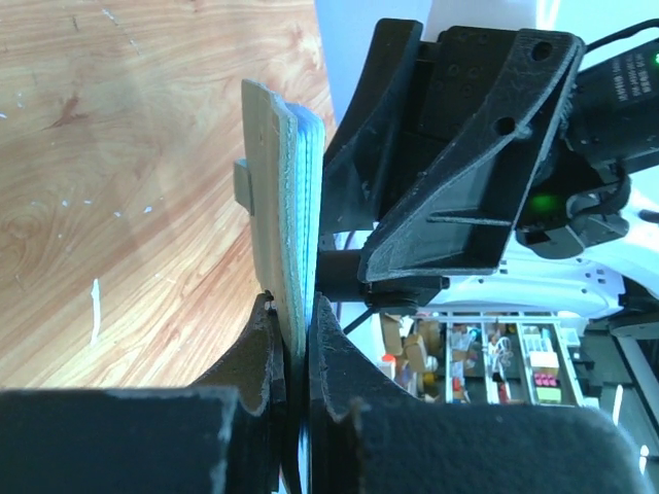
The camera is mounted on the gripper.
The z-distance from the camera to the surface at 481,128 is 17.8cm.
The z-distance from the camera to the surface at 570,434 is 3.3cm.
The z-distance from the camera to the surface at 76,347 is 20.7cm.
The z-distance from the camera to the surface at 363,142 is 20.3cm.
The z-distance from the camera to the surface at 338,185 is 19.9cm.
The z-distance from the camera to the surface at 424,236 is 17.9cm.
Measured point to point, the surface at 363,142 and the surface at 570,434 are 18.0cm apart.
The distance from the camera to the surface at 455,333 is 555.4cm.
